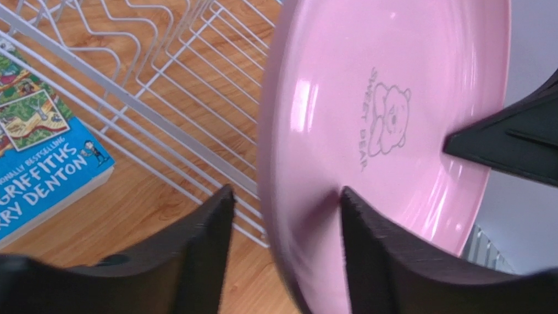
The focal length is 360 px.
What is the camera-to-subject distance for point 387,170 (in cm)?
17.8

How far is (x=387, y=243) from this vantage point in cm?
8.7

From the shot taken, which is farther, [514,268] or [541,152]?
[514,268]

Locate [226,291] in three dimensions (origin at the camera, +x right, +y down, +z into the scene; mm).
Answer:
(-50, 128, 343)

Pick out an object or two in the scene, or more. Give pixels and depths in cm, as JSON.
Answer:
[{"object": "blue book", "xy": [5, 139], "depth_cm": 26.9}, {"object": "rack", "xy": [137, 40], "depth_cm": 41.0}]

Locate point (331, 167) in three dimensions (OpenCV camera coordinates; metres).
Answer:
(0.021, 0.004, 0.140)

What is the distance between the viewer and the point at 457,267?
70 millimetres

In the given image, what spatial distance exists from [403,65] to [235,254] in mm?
264

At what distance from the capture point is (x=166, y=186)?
35.6cm

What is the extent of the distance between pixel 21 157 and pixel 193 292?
0.25 metres

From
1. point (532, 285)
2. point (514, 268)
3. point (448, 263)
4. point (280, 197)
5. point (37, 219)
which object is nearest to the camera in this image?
point (532, 285)

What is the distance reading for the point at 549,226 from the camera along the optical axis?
2.042 ft

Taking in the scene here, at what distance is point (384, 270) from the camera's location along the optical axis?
0.08 m

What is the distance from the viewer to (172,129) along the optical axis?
38.8 cm

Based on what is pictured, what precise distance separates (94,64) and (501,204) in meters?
0.70

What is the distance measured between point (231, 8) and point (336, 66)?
463 mm

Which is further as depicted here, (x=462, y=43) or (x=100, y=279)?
(x=462, y=43)

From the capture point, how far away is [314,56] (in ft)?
0.40
